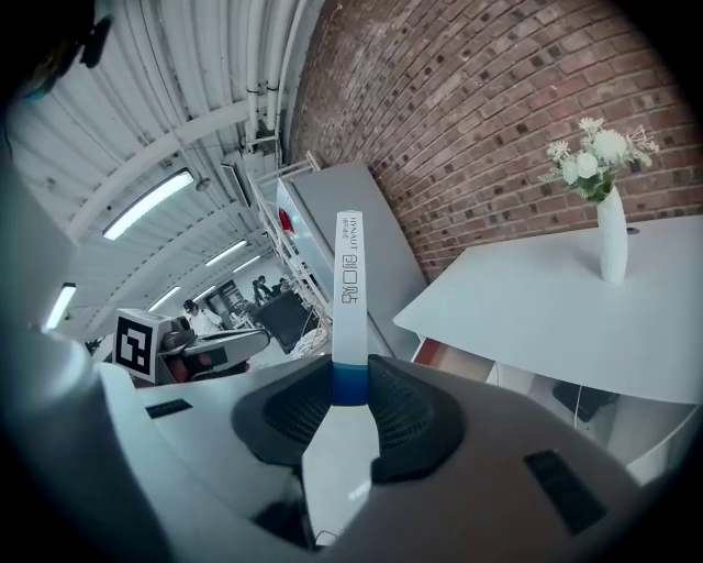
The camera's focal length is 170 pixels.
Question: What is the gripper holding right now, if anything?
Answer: It is holding a slim white box with a blue band and Chinese lettering on it between its black fingers.

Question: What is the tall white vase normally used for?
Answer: It is normally used to hold and display flowers.

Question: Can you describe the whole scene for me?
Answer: A gripper holds a slim white and blue box in a large room with a brick wall and a white ceiling lit by long lights. To the right is a white table with a vase of white flowers, and a tall grey cabinet-like object stands near the wall. In the background on the left there is a cube with a black-and-white marker, along with a person and some equipment.

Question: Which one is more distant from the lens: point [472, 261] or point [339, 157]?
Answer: Point [339, 157]

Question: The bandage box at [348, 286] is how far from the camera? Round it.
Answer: 0.11 m

